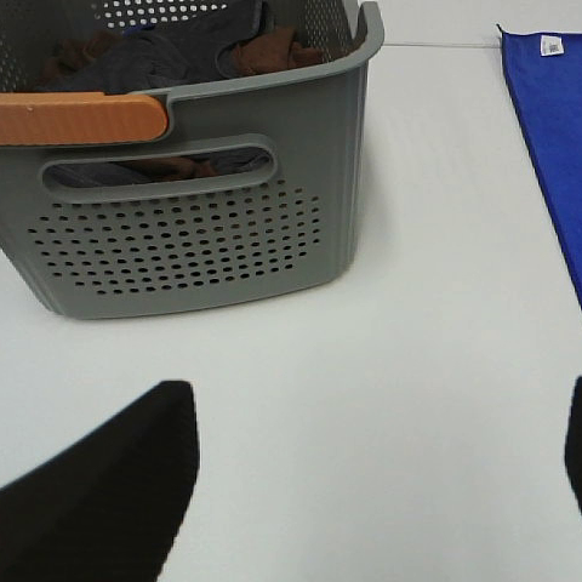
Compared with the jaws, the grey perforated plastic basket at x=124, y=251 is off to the left.
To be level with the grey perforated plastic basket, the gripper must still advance 9.8 inches.
